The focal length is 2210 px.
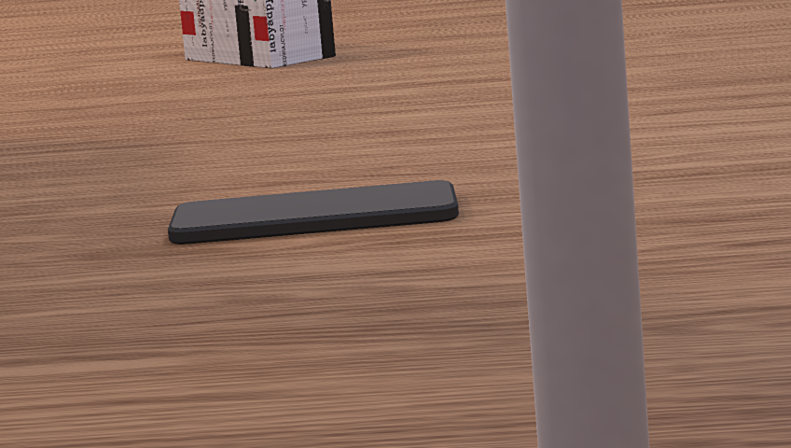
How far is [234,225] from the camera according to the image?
1.09 m

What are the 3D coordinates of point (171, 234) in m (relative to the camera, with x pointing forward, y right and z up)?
(1.094, -0.111, -0.005)

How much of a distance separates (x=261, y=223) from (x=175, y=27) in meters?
0.94

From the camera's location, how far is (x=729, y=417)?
0.75 metres

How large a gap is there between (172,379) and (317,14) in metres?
0.88

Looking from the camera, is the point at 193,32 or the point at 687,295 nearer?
the point at 687,295

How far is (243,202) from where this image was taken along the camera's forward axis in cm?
114.3

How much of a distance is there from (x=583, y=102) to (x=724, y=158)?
0.68 metres

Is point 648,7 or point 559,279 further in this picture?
point 648,7

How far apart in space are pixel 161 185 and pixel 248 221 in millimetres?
172

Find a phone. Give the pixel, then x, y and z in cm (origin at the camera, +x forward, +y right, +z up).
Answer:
[313,212], at (110.2, -4.1, 0.6)

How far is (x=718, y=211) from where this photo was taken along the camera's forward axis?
106.5 centimetres

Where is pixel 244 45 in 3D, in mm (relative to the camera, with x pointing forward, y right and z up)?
(1704, -116, 138)

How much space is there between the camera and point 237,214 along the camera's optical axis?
111.4 centimetres

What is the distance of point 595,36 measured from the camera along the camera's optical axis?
522 millimetres

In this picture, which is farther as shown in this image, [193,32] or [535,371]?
[193,32]

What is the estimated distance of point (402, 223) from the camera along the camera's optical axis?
3.582 ft

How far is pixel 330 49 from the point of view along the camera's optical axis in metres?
1.72
